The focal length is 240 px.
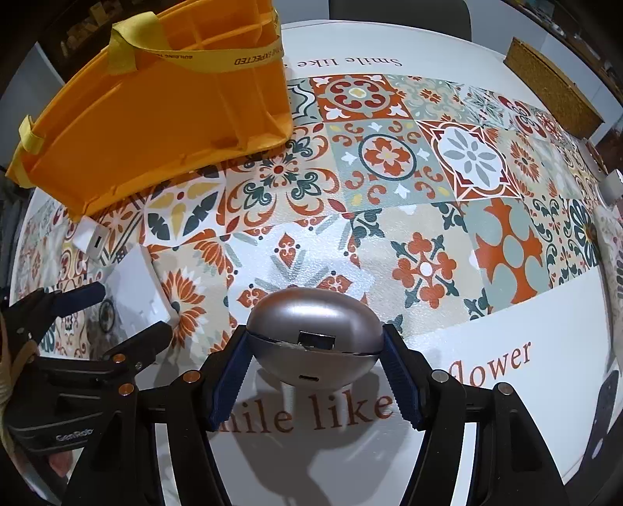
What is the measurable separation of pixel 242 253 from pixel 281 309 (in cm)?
8.0

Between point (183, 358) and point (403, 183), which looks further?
point (403, 183)

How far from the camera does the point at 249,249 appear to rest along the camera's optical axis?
6.49 inches

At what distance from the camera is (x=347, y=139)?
0.188 metres

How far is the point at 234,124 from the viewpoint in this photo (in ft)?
0.464

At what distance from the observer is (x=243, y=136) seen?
0.527 feet

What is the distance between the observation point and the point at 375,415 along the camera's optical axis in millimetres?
130

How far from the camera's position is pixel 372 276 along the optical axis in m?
0.155

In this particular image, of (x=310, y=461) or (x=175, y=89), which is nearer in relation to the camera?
(x=175, y=89)

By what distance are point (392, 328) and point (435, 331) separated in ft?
0.185

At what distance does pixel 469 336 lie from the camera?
0.139m

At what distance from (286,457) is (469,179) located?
26.6 cm

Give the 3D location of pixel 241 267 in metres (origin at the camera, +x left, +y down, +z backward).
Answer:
(0.051, -0.001, -0.162)

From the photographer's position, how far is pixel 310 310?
9.8 cm

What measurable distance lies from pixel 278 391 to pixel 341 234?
0.113m

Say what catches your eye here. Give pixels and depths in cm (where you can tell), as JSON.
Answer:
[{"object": "adapter", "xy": [136, 288], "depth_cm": 14.5}, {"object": "cube", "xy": [91, 237]}, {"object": "cork board", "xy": [552, 90]}, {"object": "silver egg-shaped case", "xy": [315, 331], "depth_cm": 9.7}, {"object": "bin", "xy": [163, 116], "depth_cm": 12.3}]

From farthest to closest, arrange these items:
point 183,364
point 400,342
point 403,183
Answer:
point 403,183
point 183,364
point 400,342

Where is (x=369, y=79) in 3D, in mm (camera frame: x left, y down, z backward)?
(-66, -227, -217)
